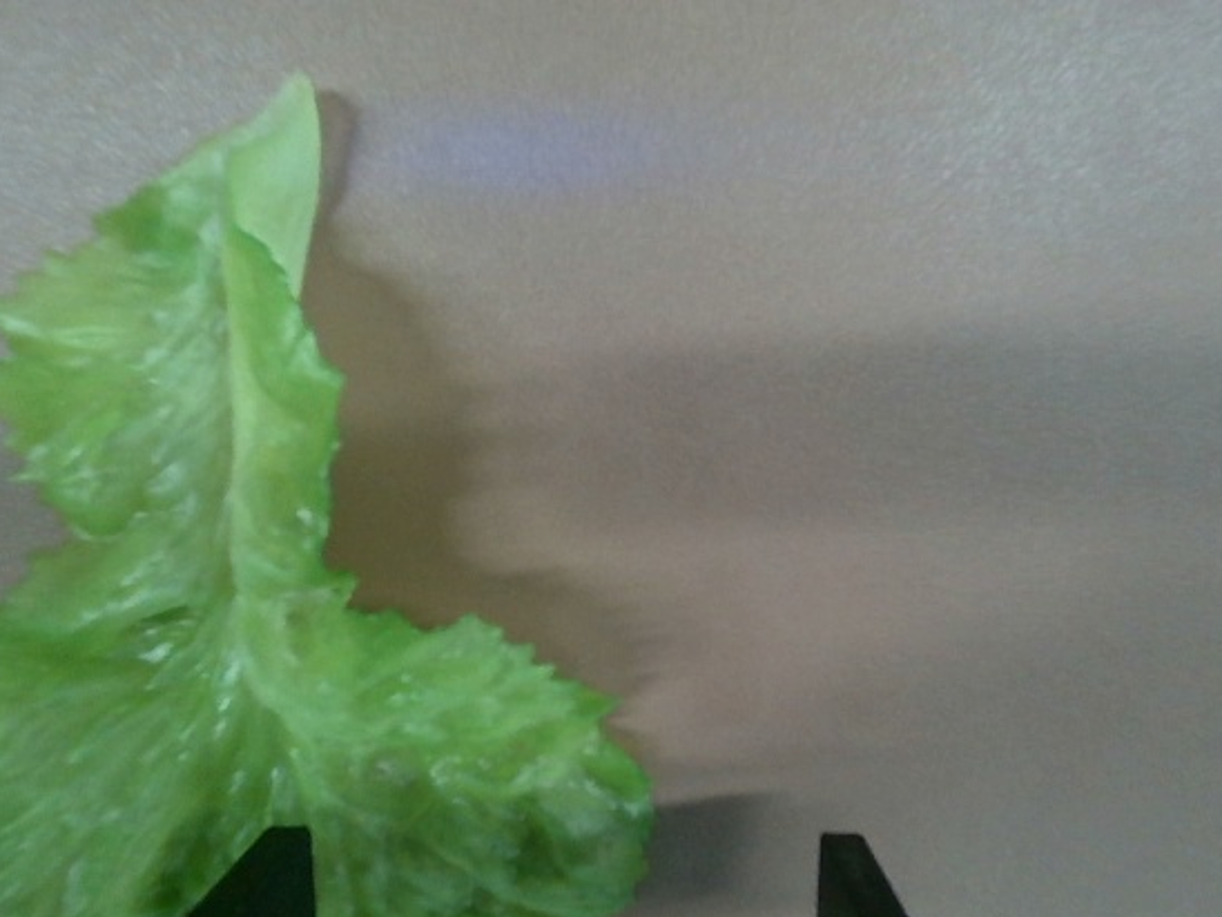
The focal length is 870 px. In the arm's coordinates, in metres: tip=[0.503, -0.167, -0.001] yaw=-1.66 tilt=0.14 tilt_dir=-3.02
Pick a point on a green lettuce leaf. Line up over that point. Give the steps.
Green lettuce leaf: pixel (181, 690)
Spot straight below the gripper: (573, 853)
Error right in the image: about -0.061 m
Error up in the image: about 0.042 m
Image right, in the arm's axes = (cos(yaw), sin(yaw)) = (cos(-1.66), sin(-1.66)) = (-0.089, -0.996)
Image up, in the arm's axes = (-sin(yaw), cos(yaw)) = (0.996, -0.089)
Move = error right * image right + error up * image up = -0.061 * (-0.089, -0.996) + 0.042 * (0.996, -0.089) = (0.047, 0.057) m
New position = tip + move = (0.503, -0.167) + (0.047, 0.057) = (0.550, -0.110) m
Distance to move = sqrt(0.047^2 + 0.057^2) = 0.074 m
Lined up before the move (within 0.02 m)? 0.074 >= 0.02, so no
